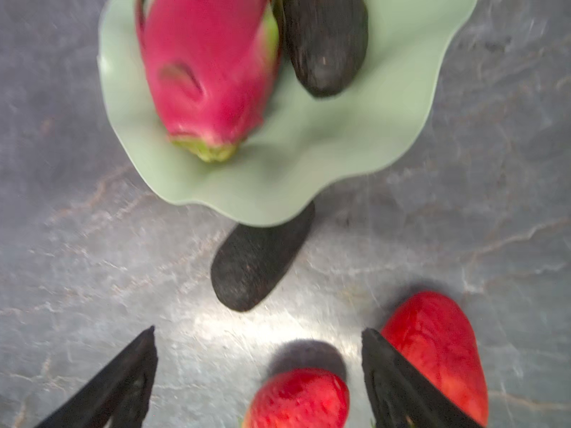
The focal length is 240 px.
**Question:** If I'm facing the camera, should I look to my right or left of the avocado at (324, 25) to find the glossy dragon fruit at (208, 42)?
(A) left
(B) right
**Answer:** (B)

**Question:** Shifting my gaze from the glossy dragon fruit at (208, 42) to the avocado in this shot, do my eyes move left or right?
(A) right
(B) left
**Answer:** (A)

